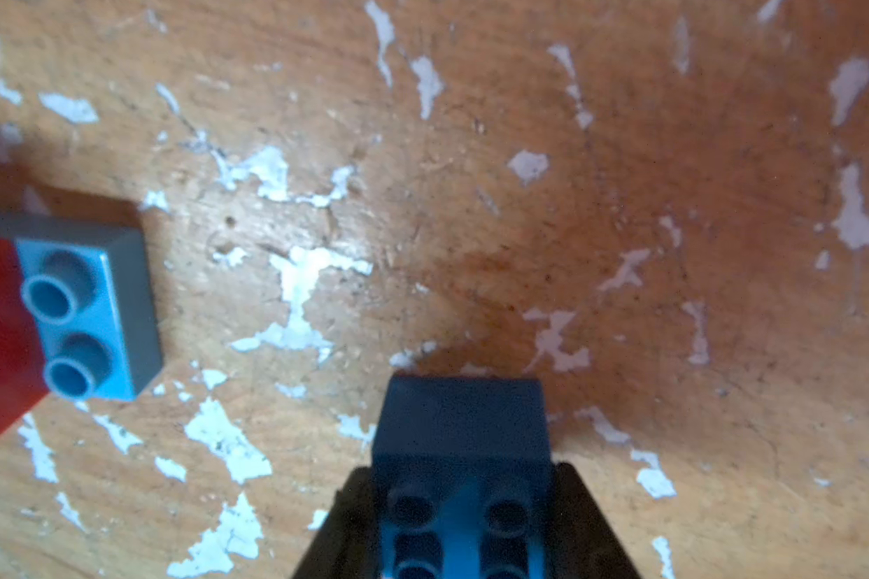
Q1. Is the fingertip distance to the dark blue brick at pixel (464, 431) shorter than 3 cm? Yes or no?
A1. yes

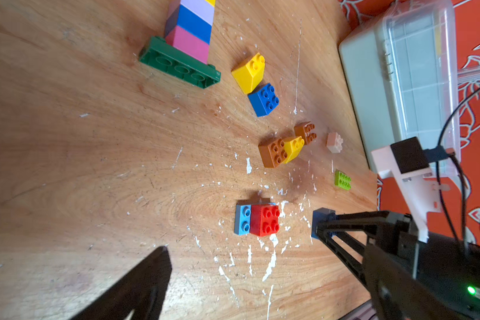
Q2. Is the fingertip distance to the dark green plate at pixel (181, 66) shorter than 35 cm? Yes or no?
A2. yes

